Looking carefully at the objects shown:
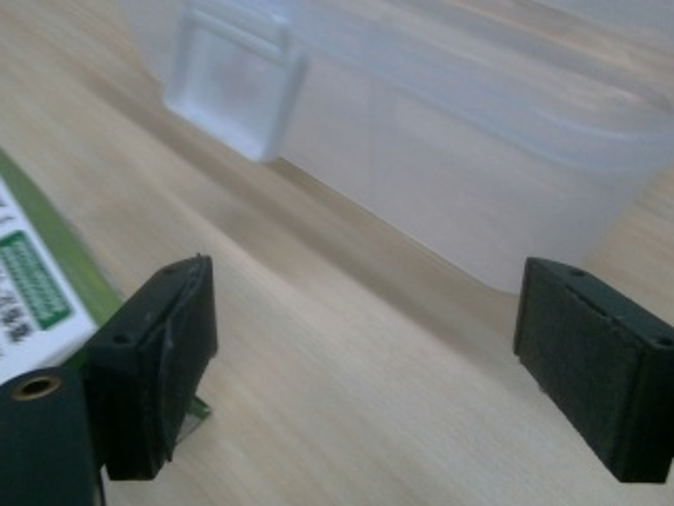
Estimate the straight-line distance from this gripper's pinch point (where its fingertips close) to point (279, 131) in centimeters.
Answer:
9.7

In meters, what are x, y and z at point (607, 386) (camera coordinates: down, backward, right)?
(0.022, -0.076, 0.044)

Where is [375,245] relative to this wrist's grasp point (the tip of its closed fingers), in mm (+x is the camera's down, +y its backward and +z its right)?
(-10, -116, 14)

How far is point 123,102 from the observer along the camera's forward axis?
0.969 feet

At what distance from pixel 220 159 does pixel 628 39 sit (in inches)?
10.62

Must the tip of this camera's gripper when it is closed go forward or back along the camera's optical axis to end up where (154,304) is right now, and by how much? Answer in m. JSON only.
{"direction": "back", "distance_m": 0.036}

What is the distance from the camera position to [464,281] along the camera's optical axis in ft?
0.708

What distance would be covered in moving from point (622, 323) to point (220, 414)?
0.526ft

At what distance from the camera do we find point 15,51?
333 mm

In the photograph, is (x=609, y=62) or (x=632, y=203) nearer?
(x=632, y=203)

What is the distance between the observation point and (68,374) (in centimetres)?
6.5

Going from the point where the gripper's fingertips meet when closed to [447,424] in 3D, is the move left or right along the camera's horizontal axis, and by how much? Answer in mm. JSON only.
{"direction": "right", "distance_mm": 39}

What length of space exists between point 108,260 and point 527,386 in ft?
0.682

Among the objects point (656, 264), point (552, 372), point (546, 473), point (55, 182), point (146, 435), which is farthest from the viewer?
point (55, 182)

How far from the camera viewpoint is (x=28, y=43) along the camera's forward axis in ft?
1.106

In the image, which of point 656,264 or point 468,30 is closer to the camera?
point 656,264

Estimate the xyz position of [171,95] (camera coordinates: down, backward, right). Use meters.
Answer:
(-0.073, -0.210, -0.077)

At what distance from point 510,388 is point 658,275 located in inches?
3.73

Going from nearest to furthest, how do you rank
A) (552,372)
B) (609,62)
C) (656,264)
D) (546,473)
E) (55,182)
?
(552,372) < (546,473) < (656,264) < (55,182) < (609,62)

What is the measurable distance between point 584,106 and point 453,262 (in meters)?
0.135

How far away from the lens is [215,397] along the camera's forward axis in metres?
0.194

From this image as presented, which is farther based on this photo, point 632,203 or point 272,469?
point 632,203

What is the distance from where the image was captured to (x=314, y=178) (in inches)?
9.91

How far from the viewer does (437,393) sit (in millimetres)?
191

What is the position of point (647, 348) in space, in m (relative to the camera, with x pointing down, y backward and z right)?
(0.014, -0.068, 0.046)

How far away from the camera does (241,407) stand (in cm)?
19.1

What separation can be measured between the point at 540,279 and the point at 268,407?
134 millimetres
